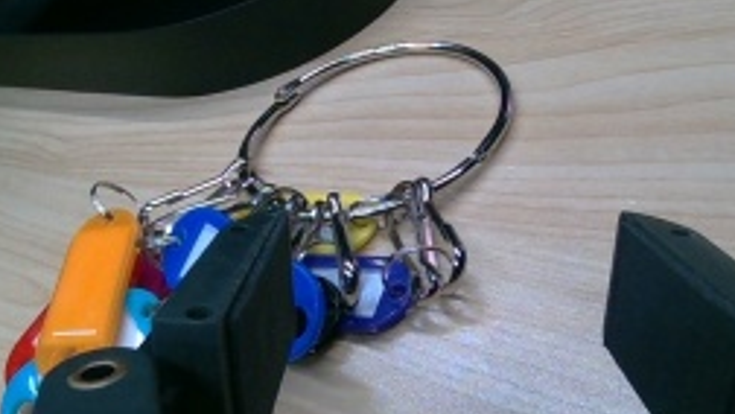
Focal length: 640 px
What is the depth value of the surface at column 348, row 293?
Answer:
14.4 cm, roughly.
Is the surface at column 733, row 284 at a shallower depth than the surface at column 584, row 88? Return a boolean.
Answer:
True
How far away does the surface at column 88, row 336 sit from the point where this was shot?
Answer:
The depth is 15.2 cm.
